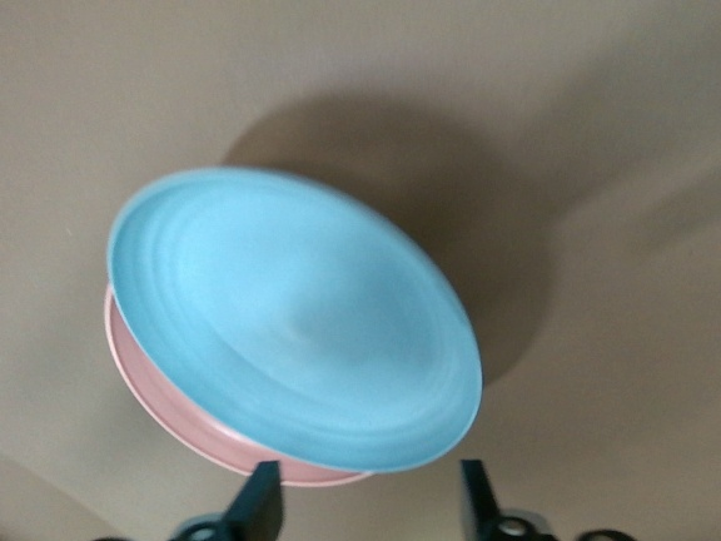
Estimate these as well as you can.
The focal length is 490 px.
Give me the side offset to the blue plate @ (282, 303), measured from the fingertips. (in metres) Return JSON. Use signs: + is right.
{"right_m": -0.056}

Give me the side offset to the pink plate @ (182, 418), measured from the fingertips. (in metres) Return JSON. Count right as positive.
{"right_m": -0.143}

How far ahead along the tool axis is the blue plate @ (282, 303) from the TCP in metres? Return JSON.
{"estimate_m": 0.113}

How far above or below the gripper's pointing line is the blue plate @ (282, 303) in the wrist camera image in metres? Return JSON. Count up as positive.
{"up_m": 0.046}

